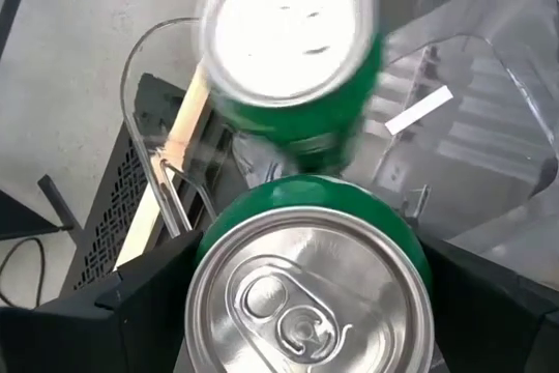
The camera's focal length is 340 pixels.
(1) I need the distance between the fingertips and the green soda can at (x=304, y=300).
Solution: 1.4 inches.
